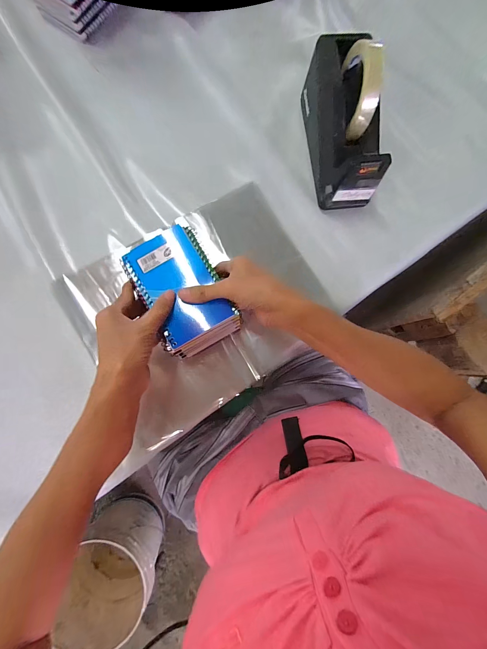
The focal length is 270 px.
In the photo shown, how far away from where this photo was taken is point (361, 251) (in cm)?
42.3

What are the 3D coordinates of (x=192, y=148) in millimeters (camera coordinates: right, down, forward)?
(-80, -276, 420)

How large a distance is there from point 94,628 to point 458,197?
143.4cm

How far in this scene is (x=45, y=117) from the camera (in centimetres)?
40.2

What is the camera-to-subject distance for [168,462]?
1.637 ft

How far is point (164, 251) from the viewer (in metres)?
0.320

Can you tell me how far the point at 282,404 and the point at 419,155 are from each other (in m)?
0.467

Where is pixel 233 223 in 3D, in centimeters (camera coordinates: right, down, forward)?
(-1.5, -15.2, 40.2)

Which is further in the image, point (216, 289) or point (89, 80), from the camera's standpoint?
point (89, 80)

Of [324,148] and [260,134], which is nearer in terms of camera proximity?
[324,148]

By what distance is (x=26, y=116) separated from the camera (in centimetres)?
40.1

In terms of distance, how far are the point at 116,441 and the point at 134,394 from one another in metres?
0.044

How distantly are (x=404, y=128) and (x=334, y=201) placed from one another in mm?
173

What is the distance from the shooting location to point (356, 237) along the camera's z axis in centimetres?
42.6

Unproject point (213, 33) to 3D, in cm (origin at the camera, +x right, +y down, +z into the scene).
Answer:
(-5.1, -49.5, 45.6)

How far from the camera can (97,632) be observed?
801 millimetres

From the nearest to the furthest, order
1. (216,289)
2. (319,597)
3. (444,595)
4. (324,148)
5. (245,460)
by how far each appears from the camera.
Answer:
(444,595)
(319,597)
(216,289)
(324,148)
(245,460)

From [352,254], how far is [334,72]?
238 mm

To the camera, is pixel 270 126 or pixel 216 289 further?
pixel 270 126

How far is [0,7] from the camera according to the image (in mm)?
427

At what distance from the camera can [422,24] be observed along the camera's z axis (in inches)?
20.36

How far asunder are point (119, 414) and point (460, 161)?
0.618 m

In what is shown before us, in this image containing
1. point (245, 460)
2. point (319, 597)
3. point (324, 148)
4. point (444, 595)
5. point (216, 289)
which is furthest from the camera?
point (245, 460)
